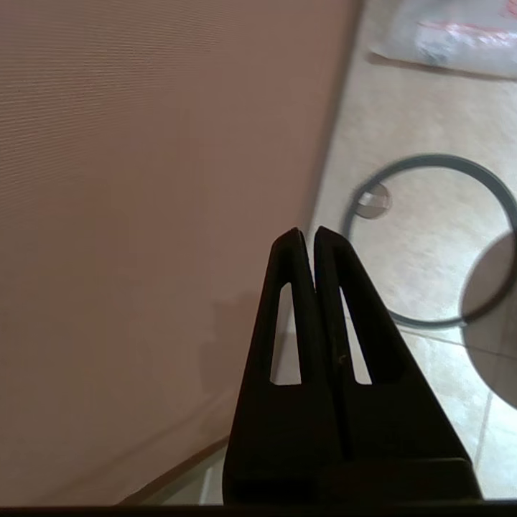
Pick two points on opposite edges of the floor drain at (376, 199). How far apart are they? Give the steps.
True size ≈ 5.9 cm
Edge pixels: (360, 216), (387, 190)
Size in the image = √((387 − 360)² + (216 − 190)²) = 37 px
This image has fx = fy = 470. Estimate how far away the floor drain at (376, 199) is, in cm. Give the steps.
Depth = focal length × true size ÷ size in the image = 470 × 5.9 ÷ 37 = 74.9 cm
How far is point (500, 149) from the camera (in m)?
0.71
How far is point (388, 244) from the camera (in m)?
0.71
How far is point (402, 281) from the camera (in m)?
0.70
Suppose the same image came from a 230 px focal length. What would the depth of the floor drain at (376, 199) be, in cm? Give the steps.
Depth = focal length × true size ÷ size in the image = 230 × 5.9 ÷ 37 = 36.7 cm
